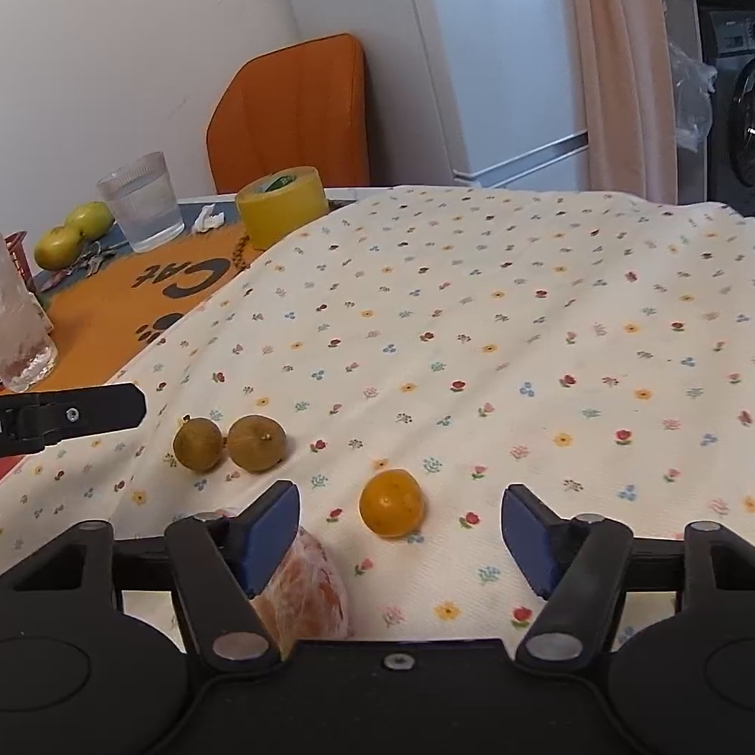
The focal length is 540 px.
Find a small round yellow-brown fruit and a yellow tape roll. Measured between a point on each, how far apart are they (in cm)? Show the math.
Small round yellow-brown fruit: at (198, 446), depth ~ 24.3 cm
Yellow tape roll: at (285, 200), depth ~ 42.9 cm
Difference across the image ~ 17.8 cm
Depth difference = 42.9 - 24.3 = 18.6 cm
Total distance = sqrt(difference across the image**2 + depth difference**2) = sqrt(17.8**2 + 18.6**2) = 25.7 cm
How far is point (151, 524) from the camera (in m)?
0.222
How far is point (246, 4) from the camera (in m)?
0.994
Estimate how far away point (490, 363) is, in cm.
26.3
